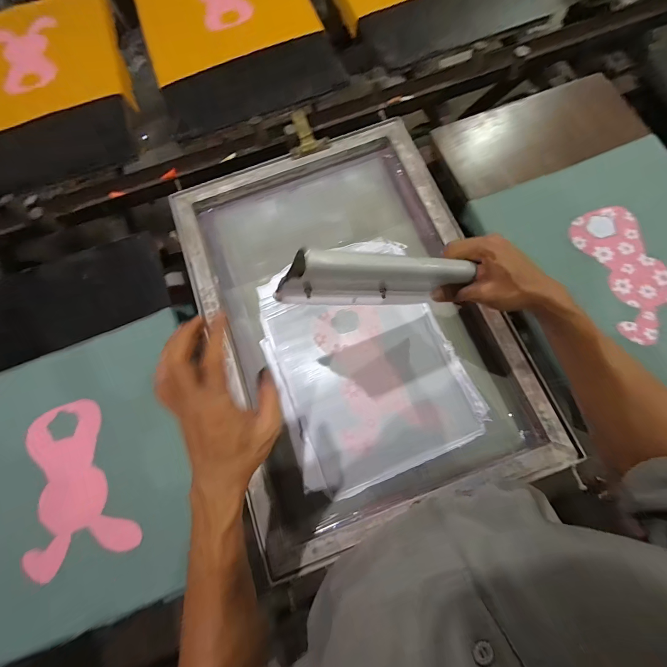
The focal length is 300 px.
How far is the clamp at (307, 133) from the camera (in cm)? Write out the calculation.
Opposite edges: (301, 108), (301, 157)
Physical span ≈ 9.6 cm
Span in pixels = 157 - 108 = 49 px
Distance = focal length · physical span / span in pixels = 300 · 9.6 / 49 = 58.8 cm
